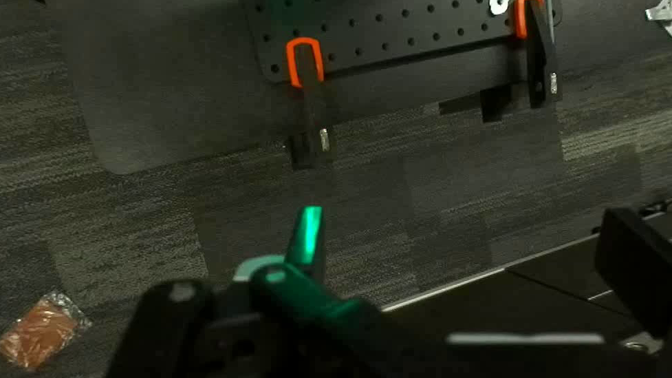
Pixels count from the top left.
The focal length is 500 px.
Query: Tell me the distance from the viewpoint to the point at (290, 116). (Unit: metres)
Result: 0.45m from the camera.
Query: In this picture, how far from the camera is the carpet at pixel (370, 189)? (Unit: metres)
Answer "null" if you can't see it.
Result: I'd estimate 1.37m.
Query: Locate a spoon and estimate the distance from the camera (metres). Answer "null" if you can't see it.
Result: null
